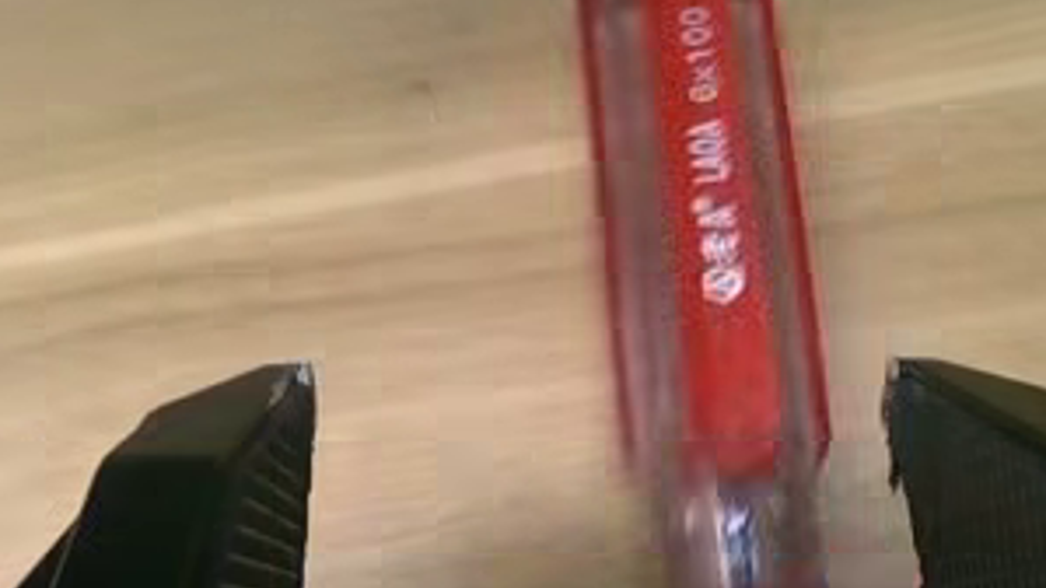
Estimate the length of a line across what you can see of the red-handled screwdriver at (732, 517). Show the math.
Real size ≈ 1.7 cm
Endpoints: (653, 528), (816, 507)
Size in pixels = sqrt((816 - 653)^2 + (528 - 507)^2) = 164 px
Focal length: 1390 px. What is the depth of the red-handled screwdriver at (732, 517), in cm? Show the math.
Depth = focal length * real size / size in pixels = 1390 * 1.7 / 164 = 14.4 cm
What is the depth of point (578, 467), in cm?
15.5
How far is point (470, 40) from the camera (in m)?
0.17
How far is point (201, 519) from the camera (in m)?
0.07
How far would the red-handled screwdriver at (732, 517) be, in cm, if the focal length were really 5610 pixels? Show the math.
Depth = focal length * real size / size in pixels = 5610 * 1.7 / 164 = 58.2 cm
